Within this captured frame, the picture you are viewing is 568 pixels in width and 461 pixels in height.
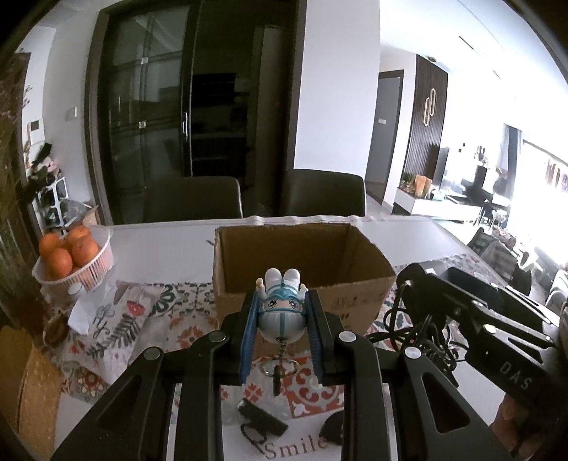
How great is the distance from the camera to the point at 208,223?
2.140ft

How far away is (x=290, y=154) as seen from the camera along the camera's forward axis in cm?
140.5

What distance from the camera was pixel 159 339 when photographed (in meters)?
0.302

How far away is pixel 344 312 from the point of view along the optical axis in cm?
26.8

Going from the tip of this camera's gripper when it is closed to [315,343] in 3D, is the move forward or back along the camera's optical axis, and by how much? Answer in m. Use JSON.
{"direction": "back", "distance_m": 0.050}

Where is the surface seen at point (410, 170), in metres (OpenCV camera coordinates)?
(1.751, -0.957, 2.469)

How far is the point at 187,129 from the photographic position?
4.127 feet

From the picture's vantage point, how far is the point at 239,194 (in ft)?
2.359

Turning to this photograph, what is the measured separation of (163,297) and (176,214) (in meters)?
0.386

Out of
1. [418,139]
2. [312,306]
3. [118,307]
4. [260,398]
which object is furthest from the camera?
[418,139]

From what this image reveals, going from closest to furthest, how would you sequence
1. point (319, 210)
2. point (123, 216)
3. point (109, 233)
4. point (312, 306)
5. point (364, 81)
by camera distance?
point (312, 306) → point (109, 233) → point (319, 210) → point (364, 81) → point (123, 216)

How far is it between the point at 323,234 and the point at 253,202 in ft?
4.892

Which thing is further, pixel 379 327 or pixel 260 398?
pixel 379 327

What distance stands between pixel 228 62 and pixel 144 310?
1.621 m

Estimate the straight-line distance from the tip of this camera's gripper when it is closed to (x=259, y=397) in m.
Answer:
0.218

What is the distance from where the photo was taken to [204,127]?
135.8 centimetres

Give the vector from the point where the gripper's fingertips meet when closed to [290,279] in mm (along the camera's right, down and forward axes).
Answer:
(6, -12, -2)

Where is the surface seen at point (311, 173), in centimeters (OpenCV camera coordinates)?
(12.5, -28.6, 88.5)

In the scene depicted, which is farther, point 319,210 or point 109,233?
point 319,210

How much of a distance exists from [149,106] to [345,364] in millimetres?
1713

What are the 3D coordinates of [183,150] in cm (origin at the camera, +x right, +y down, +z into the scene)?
(-68.7, -63.5, 132.6)

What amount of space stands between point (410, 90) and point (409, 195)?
4.708 feet

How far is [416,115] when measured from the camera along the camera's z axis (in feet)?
6.690

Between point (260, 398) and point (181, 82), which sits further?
point (181, 82)

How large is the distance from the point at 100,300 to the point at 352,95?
1.695 meters

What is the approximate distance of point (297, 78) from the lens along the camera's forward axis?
1123 millimetres

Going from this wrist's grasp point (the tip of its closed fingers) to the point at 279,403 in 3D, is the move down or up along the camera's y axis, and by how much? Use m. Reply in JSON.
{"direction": "down", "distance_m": 0.188}
